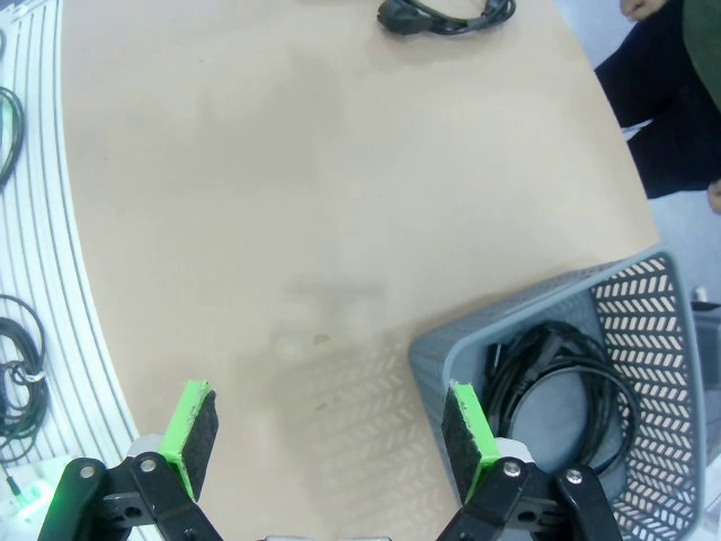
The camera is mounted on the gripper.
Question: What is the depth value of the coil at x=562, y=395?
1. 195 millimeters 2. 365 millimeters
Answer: 2

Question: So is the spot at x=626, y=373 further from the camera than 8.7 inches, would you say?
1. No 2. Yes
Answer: 2

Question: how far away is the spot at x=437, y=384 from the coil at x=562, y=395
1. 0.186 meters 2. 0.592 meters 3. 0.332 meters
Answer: 1

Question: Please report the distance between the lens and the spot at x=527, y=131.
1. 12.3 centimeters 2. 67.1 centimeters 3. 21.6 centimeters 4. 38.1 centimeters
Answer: 4

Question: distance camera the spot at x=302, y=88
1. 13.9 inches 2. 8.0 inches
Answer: 1

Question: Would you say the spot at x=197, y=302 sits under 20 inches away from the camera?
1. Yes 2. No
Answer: 1

